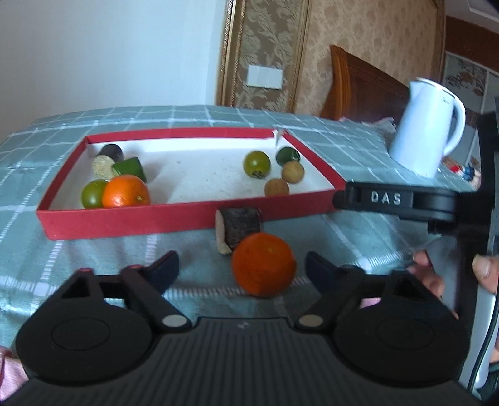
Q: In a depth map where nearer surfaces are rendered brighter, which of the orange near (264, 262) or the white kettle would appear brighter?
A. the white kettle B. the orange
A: B
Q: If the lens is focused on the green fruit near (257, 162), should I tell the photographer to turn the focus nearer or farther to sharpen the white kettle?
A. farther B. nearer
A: A
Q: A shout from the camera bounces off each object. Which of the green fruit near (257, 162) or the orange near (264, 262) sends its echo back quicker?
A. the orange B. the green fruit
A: A
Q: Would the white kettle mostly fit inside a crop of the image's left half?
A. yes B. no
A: B
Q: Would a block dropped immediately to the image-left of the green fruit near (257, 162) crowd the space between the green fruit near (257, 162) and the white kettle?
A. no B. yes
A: A
